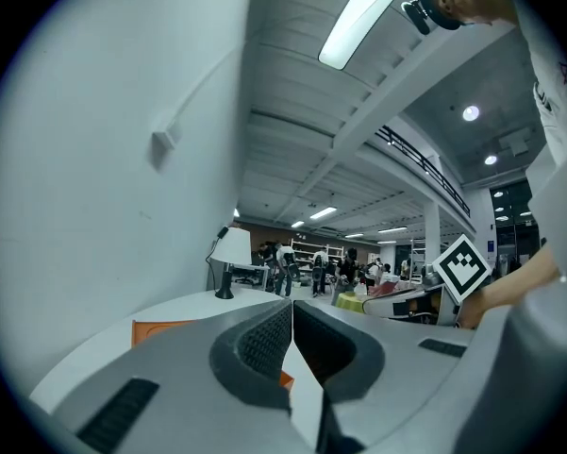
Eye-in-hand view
[request] Compute the depth of the lamp located at (x=233, y=253) in camera coordinates.
[reply] 0.64 m or so.
[request] distance from the lamp located at (x=233, y=253) to point (x=313, y=125)?
[reply] Around 1.80 m.
[request] Straight-line distance, point (x=336, y=192) to point (x=248, y=236)?
[reply] I get 3.04 m.
[request] Taking depth into account, what's the distance between point (x=376, y=192) and point (x=306, y=100)?
[reply] roughly 2.56 m
[request] Point (x=257, y=279) is how far from point (x=377, y=208)?
[reply] My estimate is 4.25 m.
[request] Say the depth of point (x=377, y=208).
[reply] I'd estimate 3.31 m.
